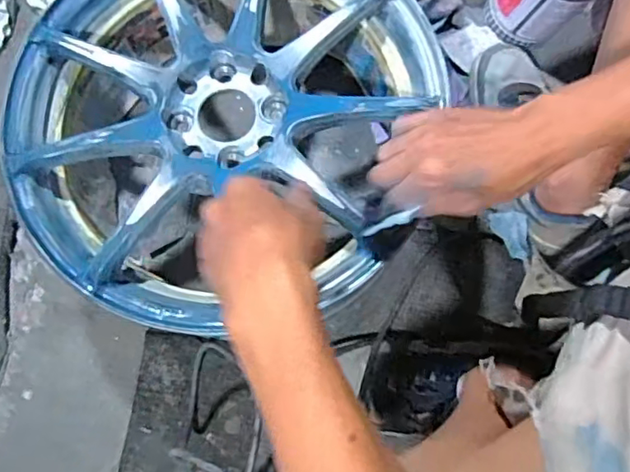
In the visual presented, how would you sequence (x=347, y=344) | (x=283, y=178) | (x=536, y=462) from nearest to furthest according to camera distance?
(x=536, y=462), (x=283, y=178), (x=347, y=344)

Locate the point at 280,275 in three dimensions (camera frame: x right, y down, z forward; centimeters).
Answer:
(-1.8, 1.9, 30.1)

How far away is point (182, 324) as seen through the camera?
1.685ft

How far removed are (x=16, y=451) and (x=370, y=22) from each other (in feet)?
2.095

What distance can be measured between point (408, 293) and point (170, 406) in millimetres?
308

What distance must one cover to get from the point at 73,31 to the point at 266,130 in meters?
0.240

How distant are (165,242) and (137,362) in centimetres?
14.5

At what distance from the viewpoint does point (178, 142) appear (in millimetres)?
575

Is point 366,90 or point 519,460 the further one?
point 366,90

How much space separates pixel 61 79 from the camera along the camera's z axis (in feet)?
1.963

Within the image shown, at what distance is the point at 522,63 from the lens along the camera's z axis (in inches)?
28.37

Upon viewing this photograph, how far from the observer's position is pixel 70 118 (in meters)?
0.690

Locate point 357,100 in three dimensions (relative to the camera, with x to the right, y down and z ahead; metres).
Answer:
(0.041, -0.131, 0.551)

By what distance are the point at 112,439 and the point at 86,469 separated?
44 millimetres

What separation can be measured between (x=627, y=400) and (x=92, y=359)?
56.9cm

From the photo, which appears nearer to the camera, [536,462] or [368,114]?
[536,462]

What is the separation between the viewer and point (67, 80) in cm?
60.5

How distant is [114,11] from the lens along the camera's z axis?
61.4cm

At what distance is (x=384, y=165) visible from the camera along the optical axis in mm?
479

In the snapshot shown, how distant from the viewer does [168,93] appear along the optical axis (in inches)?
22.75

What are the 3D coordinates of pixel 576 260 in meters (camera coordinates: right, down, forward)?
(0.257, 0.021, 0.595)

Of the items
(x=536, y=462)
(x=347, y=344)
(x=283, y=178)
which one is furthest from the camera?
(x=347, y=344)

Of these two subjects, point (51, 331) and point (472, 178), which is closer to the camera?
point (472, 178)
